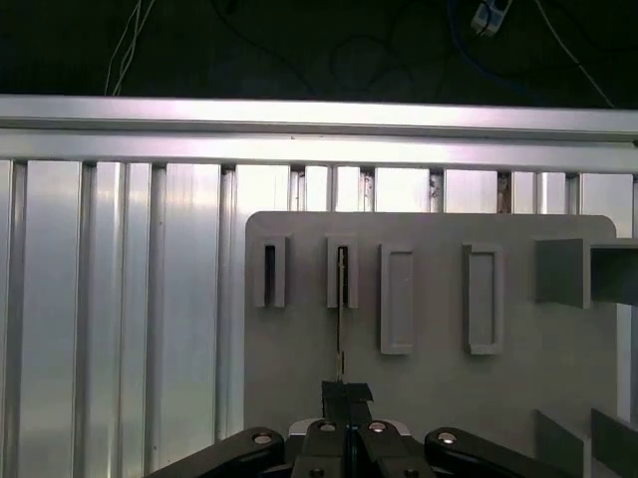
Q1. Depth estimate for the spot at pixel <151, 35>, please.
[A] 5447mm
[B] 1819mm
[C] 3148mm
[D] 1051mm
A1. [D] 1051mm

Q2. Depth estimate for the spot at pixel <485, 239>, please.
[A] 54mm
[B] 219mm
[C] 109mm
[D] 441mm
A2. [B] 219mm

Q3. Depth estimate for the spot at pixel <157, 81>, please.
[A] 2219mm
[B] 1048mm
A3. [B] 1048mm

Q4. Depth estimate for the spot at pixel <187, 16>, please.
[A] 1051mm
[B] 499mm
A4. [A] 1051mm

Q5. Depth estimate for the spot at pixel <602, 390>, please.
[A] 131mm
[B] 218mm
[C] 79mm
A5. [B] 218mm

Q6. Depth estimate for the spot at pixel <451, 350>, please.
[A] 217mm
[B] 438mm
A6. [A] 217mm

